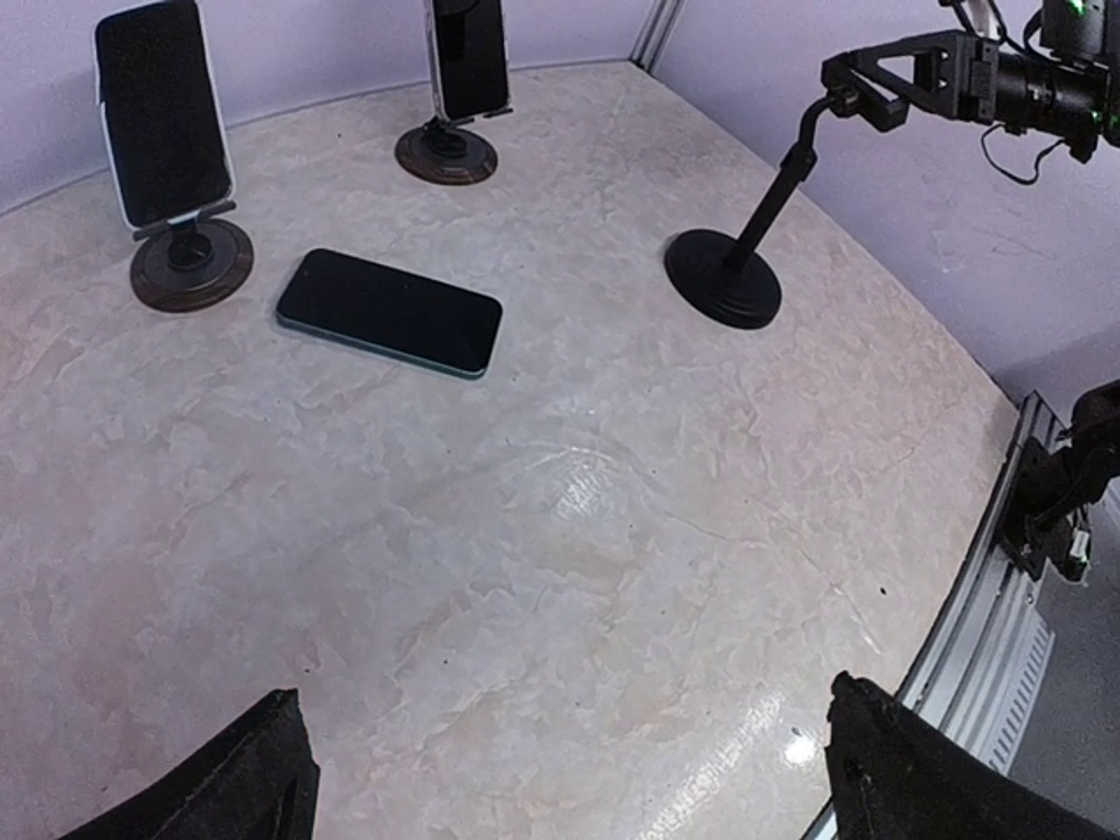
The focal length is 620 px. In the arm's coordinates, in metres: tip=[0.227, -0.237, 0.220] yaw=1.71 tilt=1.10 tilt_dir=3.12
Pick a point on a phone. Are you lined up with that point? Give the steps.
Phone: at (394, 314)
Going straight down, the gripper lands at: (440, 776)
Error right in the image: about -0.054 m
Error up in the image: about 0.276 m
Image right, in the arm's axes = (cos(yaw), sin(yaw)) = (cos(1.71), sin(1.71)) = (-0.139, 0.990)
Image up, in the arm's axes = (-sin(yaw), cos(yaw)) = (-0.990, -0.139)
Move = error right * image right + error up * image up = -0.054 * (-0.139, 0.990) + 0.276 * (-0.990, -0.139) = (-0.266, -0.092) m
Target = tip + move = (0.227, -0.237) + (-0.266, -0.092) = (-0.039, -0.329) m
Length of the move = sqrt((-0.266)^2 + (-0.092)^2) = 0.281 m
Lined up (within 0.02 m)? 0.281 >= 0.02, so no
